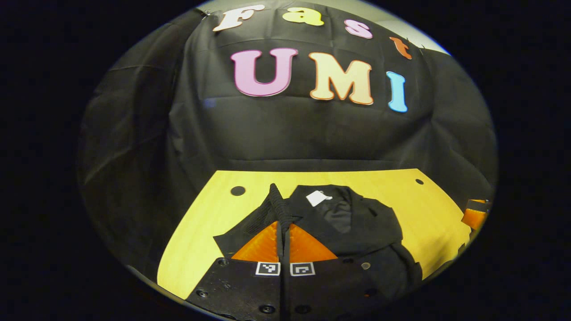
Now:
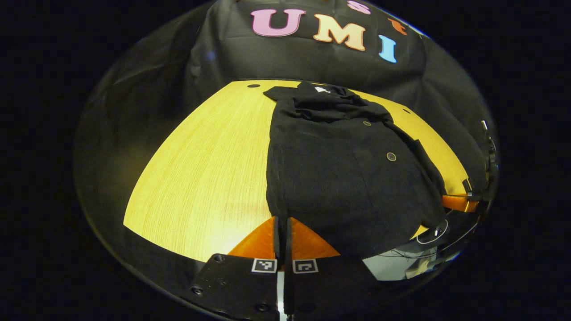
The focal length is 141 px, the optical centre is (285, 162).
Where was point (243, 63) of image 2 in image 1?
[229, 139]
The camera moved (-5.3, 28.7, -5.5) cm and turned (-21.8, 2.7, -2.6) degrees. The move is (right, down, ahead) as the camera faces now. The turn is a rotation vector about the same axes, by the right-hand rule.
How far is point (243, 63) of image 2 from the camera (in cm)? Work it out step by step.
Match in image 1: (229, 139)
Lens distortion: too large to triangulate
Estimated depth ≈ 62.2 cm
